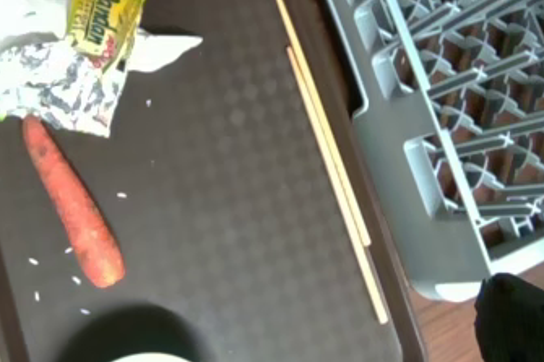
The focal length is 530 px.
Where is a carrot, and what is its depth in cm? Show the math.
Position in the image: (91, 239)
Opposite edges: (35, 117), (112, 285)
Span in pixels = √((112 - 35)² + (285 - 117)²) = 185 px
Physical span ≈ 13.2 cm
Depth = focal length × physical span / span in pixels = 530 × 13.2 / 185 = 37.8 cm
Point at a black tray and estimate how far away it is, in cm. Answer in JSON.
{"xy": [241, 296], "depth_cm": 40.4}
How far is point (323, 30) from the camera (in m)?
0.459
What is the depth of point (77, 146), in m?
0.396
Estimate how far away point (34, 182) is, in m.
0.384
